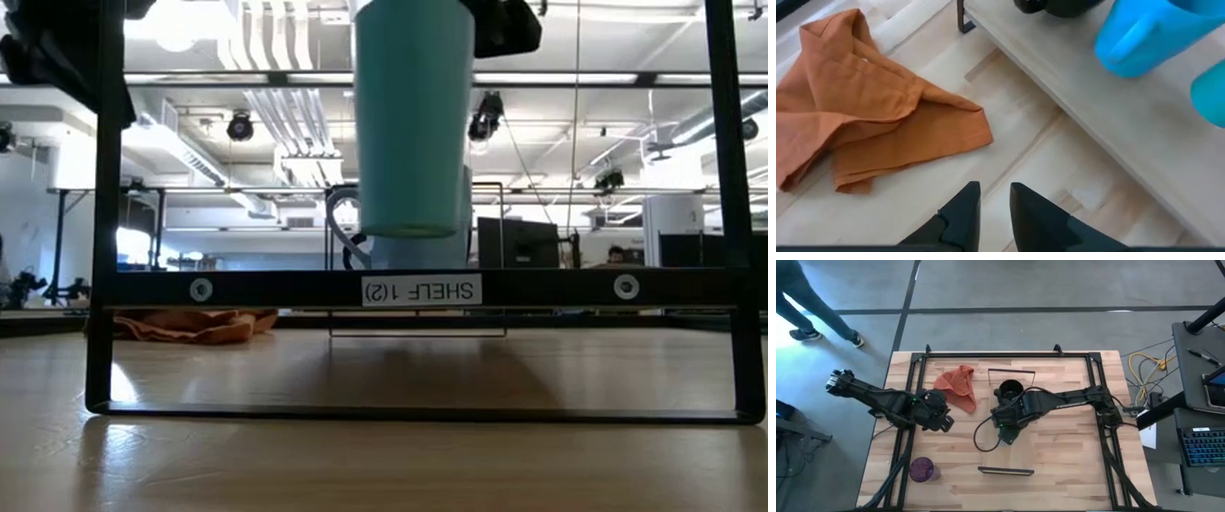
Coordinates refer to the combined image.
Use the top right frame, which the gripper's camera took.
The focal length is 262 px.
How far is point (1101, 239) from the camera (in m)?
0.061
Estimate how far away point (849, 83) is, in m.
0.299
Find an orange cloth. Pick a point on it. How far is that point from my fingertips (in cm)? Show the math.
Where the fingertips would meet: at (997, 193), depth ≈ 11.0 cm
Orange cloth: at (866, 105), depth ≈ 30.0 cm
Forward = object depth - fingertip depth = 30.0 - 11.0 = 19.0 cm
Right of the fingertips ≈ -13.3 cm
Down from the fingertips ≈ -6.8 cm
Distance = √(forward² + right² + down²) = √(19.0² + (-13.3)² + (-6.8)²) = 24.2 cm
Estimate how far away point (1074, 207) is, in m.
0.299
